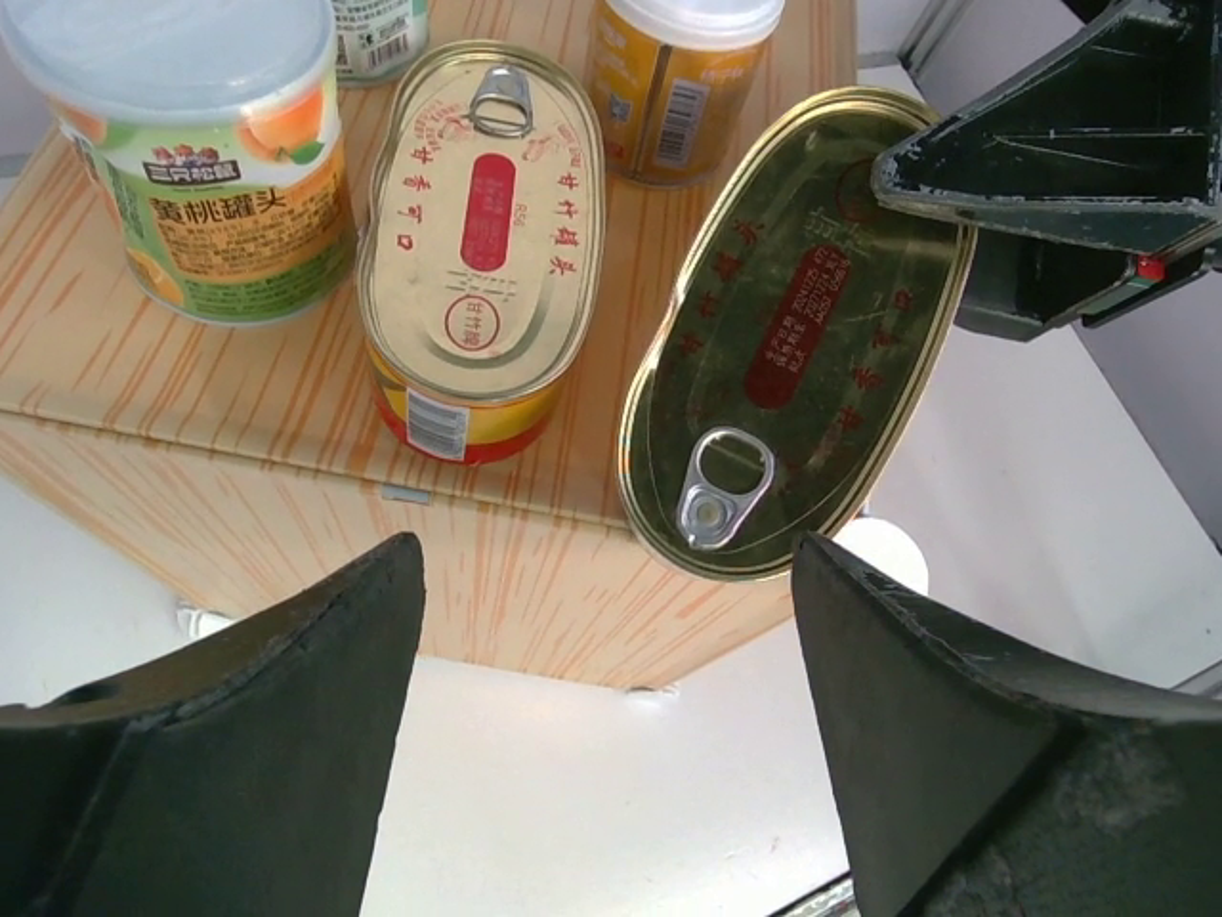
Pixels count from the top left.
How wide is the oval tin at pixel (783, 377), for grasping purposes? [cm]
7.0 centimeters
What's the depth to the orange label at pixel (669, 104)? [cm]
27.3 centimeters
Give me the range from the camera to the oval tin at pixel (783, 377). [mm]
198 millimeters
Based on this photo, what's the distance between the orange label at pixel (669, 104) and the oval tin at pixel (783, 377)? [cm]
13.5 centimeters
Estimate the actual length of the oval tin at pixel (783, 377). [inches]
5.8 inches
